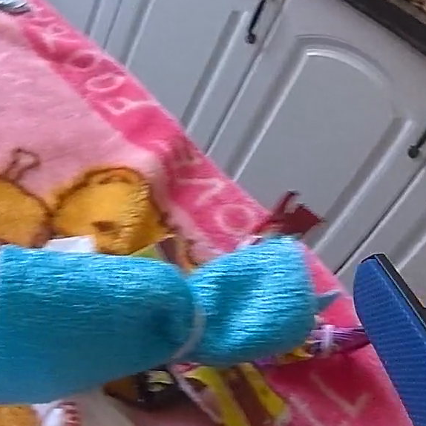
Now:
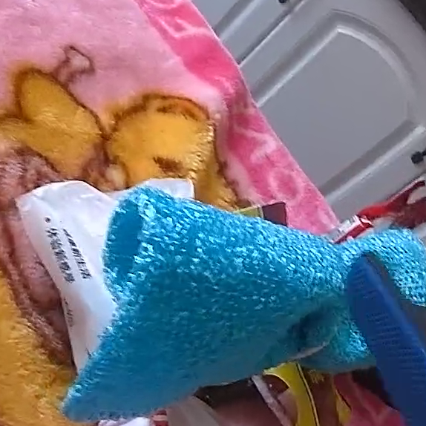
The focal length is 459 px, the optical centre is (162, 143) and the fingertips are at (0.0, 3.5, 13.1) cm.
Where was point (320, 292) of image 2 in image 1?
[136, 298]
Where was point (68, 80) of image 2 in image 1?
[17, 177]
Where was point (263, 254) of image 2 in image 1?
[85, 276]
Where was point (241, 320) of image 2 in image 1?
[73, 322]
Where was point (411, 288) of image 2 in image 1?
[274, 287]
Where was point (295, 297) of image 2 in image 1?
[115, 303]
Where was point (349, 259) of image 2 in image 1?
[212, 272]
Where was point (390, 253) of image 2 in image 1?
[255, 260]
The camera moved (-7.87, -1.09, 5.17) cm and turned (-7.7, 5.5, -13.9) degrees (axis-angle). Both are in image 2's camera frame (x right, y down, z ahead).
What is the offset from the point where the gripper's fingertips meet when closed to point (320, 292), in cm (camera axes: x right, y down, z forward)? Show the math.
Same point in image 1: (136, 298)
Lens distortion: large, but it mostly cancels out here
With the camera's turn undone = (136, 298) rotated by (7.7, -5.5, 13.9) degrees = (65, 218)
Parallax in x = 65 − 320 = -255 px
Pixels from centre = 65 − 162 = -97 px
Depth = (focal length × move right − pixels from centre × move ahead) / parallax = (459 × (-7.87) − (-97) × 5.17) / (-255) = (-3612.33 − (-501.49)) / (-255) = -3110.84 / (-255) = 12.2 cm
Right of the camera ≈ 4.6 cm
Down from the camera ≈ 4.3 cm
Offset = (right, down, depth) − fingertips = (4.6, 4.3, 12.2) − (0.0, 3.5, 13.1) = (4.6, 0.8, -0.9) cm
Would the fingertips close on that exact spot? maybe
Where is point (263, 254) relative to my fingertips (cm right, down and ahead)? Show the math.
Same point in image 1: (85, 276)
Lens distortion: small
With the camera's turn undone = (85, 276) rotated by (7.7, -5.5, 13.9) degrees = (19, 187)
Parallax in x = 19 − 263 = -244 px
Pixels from centre = 19 − 162 = -143 px
Depth = (focal length × move right − pixels from centre × move ahead) / parallax = (459 × (-7.87) − (-143) × 5.17) / (-244) = (-3612.33 − (-739.31)) / (-244) = -2873.02 / (-244) = 11.8 cm
Right of the camera ≈ 2.7 cm
Down from the camera ≈ 3.0 cm
Offset = (right, down, depth) − fingertips = (2.7, 3.0, 11.8) − (0.0, 3.5, 13.1) = (2.7, -0.5, -1.3) cm
Would the fingertips close on that exact spot? maybe
